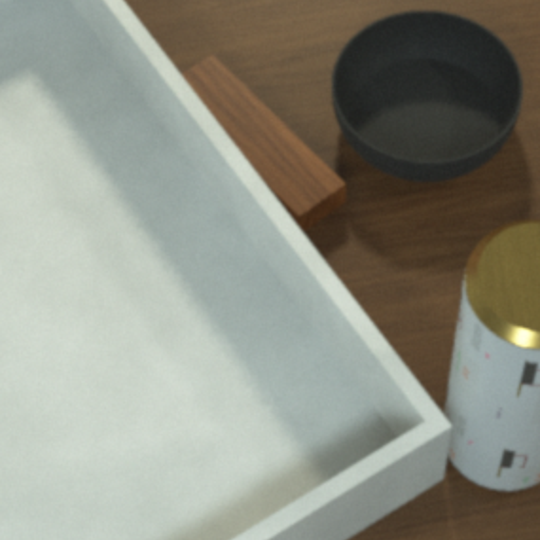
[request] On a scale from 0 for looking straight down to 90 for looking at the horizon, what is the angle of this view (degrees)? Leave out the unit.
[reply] 32
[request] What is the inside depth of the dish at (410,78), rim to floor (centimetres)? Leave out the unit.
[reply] 2.5
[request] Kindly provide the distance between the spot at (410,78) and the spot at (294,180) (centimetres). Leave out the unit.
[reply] 9.0
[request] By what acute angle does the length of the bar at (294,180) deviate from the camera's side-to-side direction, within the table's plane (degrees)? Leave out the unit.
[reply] 51
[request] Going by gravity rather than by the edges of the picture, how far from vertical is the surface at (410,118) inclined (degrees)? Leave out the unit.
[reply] 90
